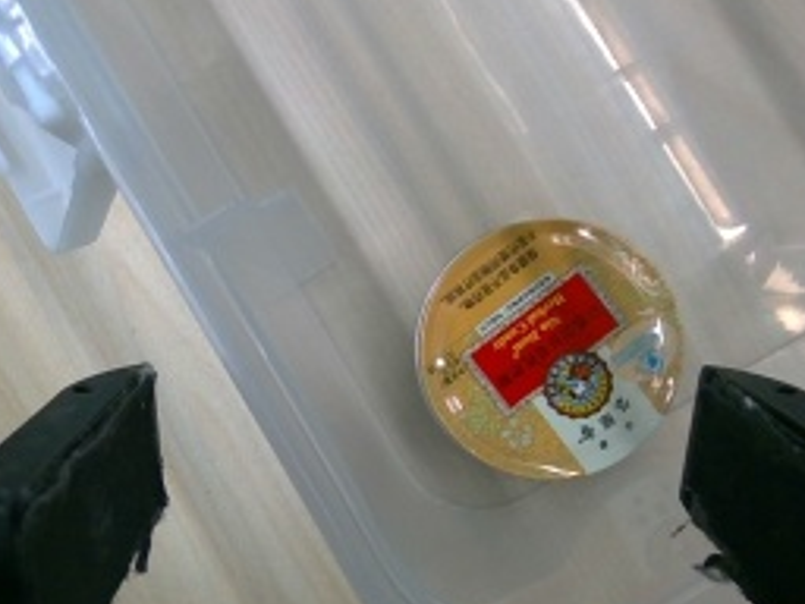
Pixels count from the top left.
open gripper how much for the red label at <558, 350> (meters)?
It's about 0.015 m across.
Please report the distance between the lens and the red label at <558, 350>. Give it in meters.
Roughly 0.180 m.
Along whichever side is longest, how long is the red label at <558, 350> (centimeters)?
About 3.7 cm.
